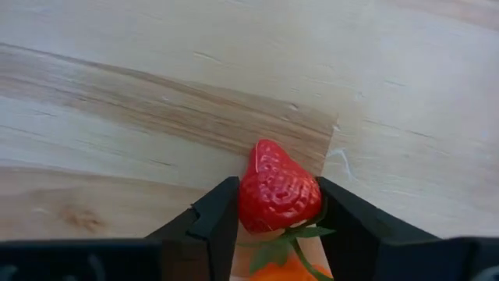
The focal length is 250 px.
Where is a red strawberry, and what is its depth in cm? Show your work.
Pixel: (279, 192)
Edge pixels: (279, 147), (279, 228)
Size in the image = 228 - 147 = 81 px
True size ≈ 3.1 cm
Depth = focal length · true size / size in the image = 250 · 3.1 / 81 = 9.6 cm
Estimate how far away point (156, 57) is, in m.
0.09
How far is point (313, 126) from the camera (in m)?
0.10
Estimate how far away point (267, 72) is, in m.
0.10
